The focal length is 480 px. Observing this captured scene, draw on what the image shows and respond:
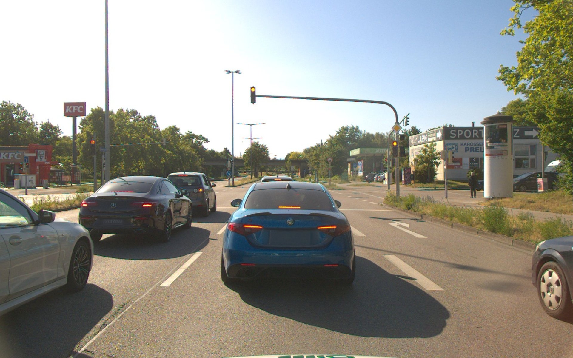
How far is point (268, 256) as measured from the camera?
603cm

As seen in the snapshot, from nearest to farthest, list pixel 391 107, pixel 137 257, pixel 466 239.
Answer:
pixel 137 257
pixel 466 239
pixel 391 107

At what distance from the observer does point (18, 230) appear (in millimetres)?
4884

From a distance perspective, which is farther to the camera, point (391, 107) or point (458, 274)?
point (391, 107)

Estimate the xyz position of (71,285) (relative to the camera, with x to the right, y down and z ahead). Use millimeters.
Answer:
(-2784, 1319, 6097)

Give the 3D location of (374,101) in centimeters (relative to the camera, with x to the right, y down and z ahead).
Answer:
(456, -391, 2637)

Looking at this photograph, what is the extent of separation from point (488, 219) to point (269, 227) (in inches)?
350

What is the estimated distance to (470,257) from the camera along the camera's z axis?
939 centimetres

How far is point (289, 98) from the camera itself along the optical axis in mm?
26178

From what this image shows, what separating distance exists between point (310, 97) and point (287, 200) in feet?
67.3

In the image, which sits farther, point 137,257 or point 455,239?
point 455,239

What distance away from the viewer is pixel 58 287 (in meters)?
5.56

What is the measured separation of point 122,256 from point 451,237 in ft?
27.1

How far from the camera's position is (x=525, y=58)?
639 inches

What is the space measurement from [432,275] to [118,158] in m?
70.8

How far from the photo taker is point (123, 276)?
7.25 meters

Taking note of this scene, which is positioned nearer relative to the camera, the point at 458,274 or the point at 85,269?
the point at 85,269

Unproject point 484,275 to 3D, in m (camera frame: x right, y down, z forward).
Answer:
(3.11, 1.53, 7.77)

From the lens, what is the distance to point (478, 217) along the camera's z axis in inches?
514

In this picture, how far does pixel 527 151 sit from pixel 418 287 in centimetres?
5725

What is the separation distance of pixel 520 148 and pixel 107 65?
48.3m

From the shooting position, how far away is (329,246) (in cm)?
617

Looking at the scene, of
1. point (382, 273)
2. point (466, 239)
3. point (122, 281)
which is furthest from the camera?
point (466, 239)
